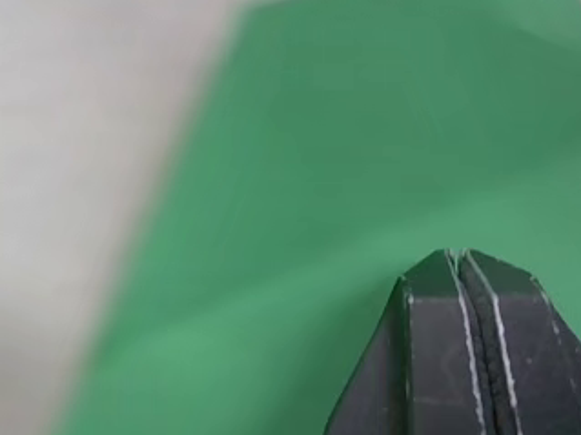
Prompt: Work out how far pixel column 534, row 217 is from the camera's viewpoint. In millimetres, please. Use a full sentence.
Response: In camera coordinates, pixel column 534, row 217 has a depth of 110 mm.

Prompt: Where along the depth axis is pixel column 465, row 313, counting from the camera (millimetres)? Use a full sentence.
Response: In this image, the depth of pixel column 465, row 313 is roughly 70 mm.

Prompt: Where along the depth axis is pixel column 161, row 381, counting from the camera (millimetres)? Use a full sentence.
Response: The estimated depth of pixel column 161, row 381 from the camera is 94 mm.

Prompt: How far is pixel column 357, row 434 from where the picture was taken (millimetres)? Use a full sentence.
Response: The camera sees pixel column 357, row 434 at a depth of 62 mm.

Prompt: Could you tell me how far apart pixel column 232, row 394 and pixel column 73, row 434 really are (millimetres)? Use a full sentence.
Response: The direct distance between pixel column 232, row 394 and pixel column 73, row 434 works out to 19 mm.

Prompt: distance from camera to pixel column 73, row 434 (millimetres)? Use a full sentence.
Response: Looking through the camera, pixel column 73, row 434 is about 90 mm away.

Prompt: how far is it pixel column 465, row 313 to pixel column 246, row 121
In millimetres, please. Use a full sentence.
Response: Pixel column 246, row 121 lies at a distance from pixel column 465, row 313 of about 55 mm.

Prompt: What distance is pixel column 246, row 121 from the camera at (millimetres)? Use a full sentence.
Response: Along the camera's viewing axis, pixel column 246, row 121 is 114 mm out.

